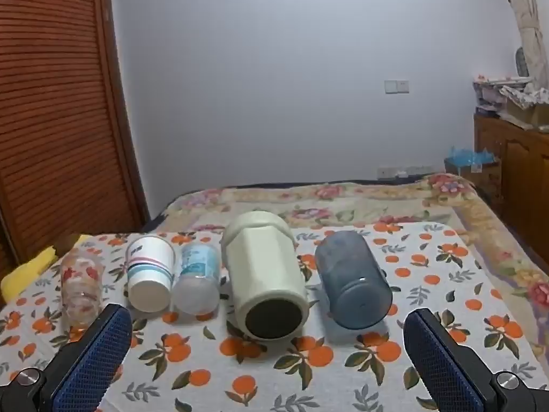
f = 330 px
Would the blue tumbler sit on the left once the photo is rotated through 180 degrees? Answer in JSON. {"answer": "yes"}
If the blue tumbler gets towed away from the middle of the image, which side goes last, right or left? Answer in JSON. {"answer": "left"}
